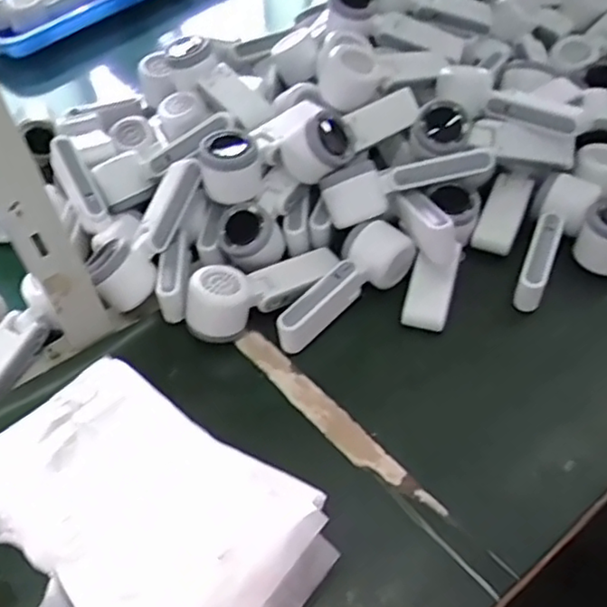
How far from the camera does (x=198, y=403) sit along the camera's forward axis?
0.591m

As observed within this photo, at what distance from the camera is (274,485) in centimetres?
48.9

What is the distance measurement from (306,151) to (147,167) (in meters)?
0.183

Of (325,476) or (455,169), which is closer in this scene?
(325,476)

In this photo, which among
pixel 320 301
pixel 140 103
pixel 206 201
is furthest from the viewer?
pixel 140 103

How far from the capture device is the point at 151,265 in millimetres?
643

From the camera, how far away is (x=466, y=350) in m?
0.614

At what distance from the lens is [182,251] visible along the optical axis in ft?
2.135

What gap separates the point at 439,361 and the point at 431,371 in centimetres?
1.2

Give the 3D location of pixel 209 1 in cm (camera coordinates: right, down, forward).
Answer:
(-18.6, -59.6, 129.9)

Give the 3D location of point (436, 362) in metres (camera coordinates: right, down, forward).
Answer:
(0.128, 0.057, 0.620)

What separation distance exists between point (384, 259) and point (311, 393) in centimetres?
15.6

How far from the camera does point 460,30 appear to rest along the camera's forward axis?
2.655 feet

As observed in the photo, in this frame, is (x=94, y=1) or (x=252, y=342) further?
(x=94, y=1)

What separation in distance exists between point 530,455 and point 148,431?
334 millimetres

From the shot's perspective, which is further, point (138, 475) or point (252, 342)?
point (252, 342)

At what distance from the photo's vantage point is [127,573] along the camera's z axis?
43.7 centimetres

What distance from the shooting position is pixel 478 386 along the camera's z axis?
606 millimetres

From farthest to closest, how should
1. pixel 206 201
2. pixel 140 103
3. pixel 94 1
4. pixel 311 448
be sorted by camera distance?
pixel 94 1, pixel 140 103, pixel 206 201, pixel 311 448

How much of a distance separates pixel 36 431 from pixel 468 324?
0.398m

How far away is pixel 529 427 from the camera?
1.897 ft

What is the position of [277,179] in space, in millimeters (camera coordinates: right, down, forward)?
(-28, -129, 679)

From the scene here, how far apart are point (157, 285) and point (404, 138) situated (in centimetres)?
31.7
